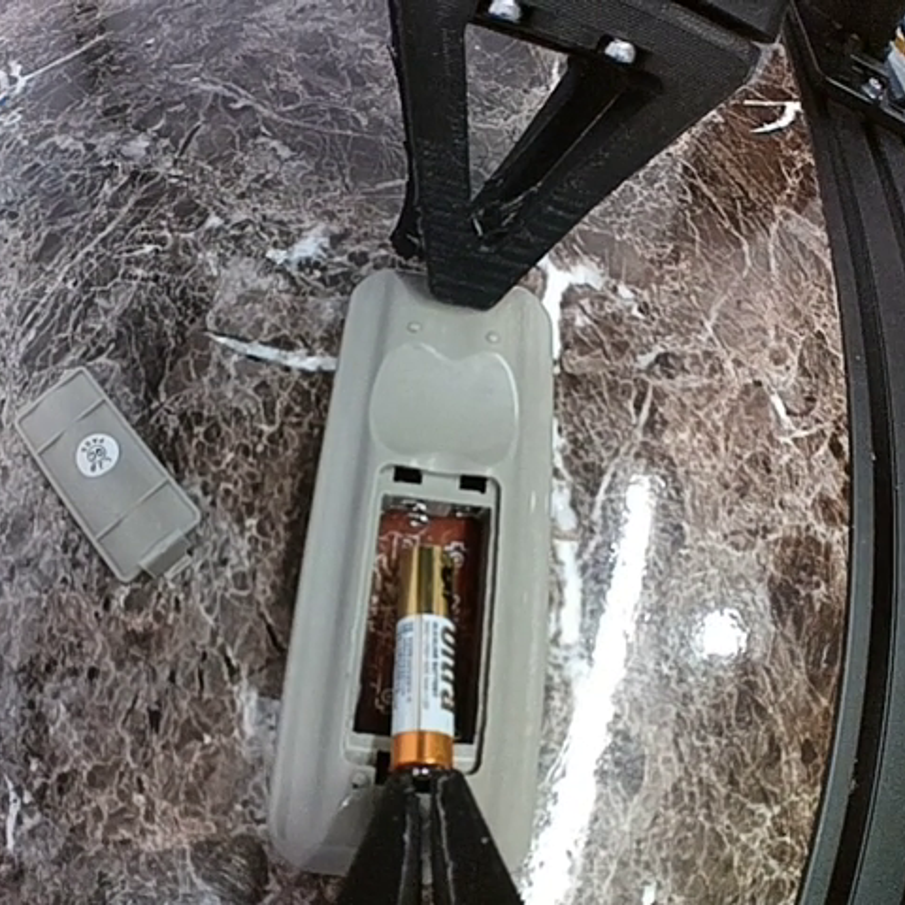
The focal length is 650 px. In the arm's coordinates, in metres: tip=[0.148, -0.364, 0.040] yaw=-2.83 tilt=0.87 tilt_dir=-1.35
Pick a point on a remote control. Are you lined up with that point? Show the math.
Remote control: at (428, 406)
Where the gripper would land, going straight down: (412, 785)
Offset right in the image ≈ 0.003 m
Offset up in the image ≈ 0.074 m
Image right, in the arm's axes = (cos(yaw), sin(yaw)) = (cos(-2.83), sin(-2.83)) = (-0.952, -0.307)
Image up, in the arm's axes = (-sin(yaw), cos(yaw)) = (0.307, -0.952)
Move = offset right × image right + offset up × image up = 0.003 × (-0.952, -0.307) + 0.074 × (0.307, -0.952) = (0.020, -0.071) m
Target = tip + move = (0.148, -0.364) + (0.020, -0.071) = (0.168, -0.435) m
Length of the move = √(0.020² + (-0.071)²) = 0.074 m
Lined up (within 0.02 m)? 0.074 ≥ 0.02, so no
